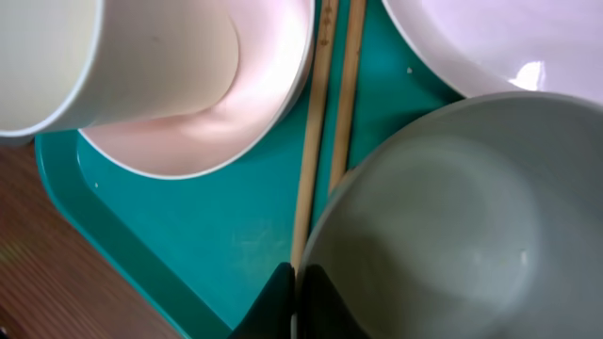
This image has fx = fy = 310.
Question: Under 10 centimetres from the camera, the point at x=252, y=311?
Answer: Yes.

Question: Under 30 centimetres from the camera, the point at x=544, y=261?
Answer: Yes.

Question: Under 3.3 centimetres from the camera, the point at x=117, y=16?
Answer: No.

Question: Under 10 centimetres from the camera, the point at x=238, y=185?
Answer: No.

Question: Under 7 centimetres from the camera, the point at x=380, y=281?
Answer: No.

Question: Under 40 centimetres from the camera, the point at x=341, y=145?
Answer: Yes.

